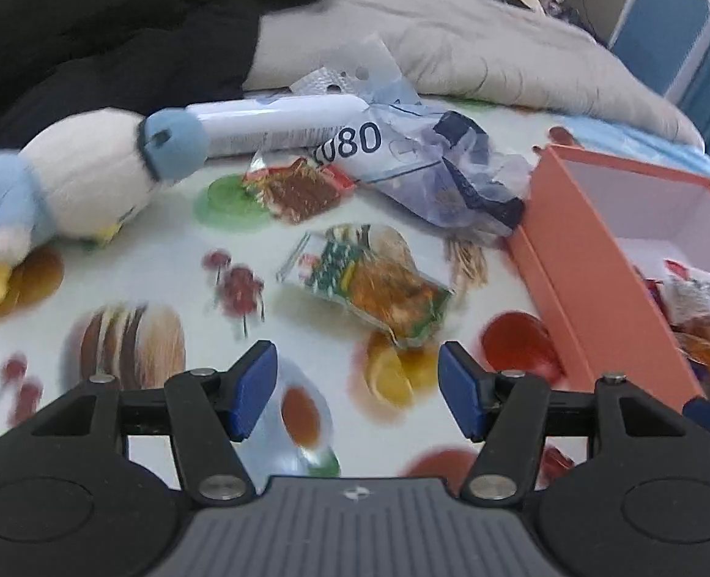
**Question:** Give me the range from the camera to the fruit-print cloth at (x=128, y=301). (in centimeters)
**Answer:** The camera is 34.1 centimeters from the fruit-print cloth at (x=128, y=301).

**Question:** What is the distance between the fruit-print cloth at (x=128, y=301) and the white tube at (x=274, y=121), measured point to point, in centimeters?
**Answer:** ~24.2 centimeters

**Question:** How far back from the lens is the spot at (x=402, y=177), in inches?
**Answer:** It's about 17.2 inches away.

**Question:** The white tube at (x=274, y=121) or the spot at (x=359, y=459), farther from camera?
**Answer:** That would be the white tube at (x=274, y=121).

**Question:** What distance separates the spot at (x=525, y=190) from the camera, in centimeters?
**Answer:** Estimated at 43.7 centimeters.

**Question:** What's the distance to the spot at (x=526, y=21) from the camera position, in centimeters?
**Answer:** 92.1 centimeters or so.

